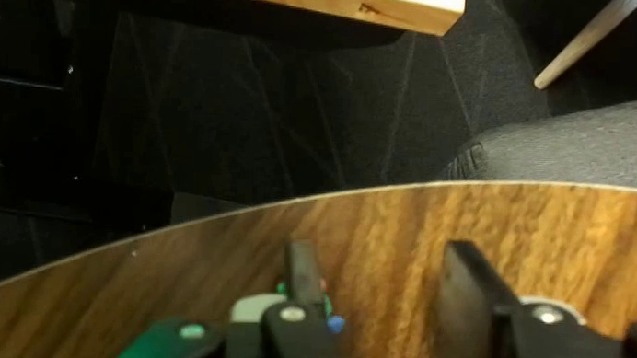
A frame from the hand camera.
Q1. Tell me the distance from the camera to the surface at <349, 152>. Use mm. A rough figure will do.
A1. Around 1289 mm.

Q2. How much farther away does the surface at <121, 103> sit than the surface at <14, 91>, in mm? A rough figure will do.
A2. It's 590 mm deeper.

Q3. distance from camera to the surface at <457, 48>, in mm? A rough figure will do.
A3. It's 1424 mm away.

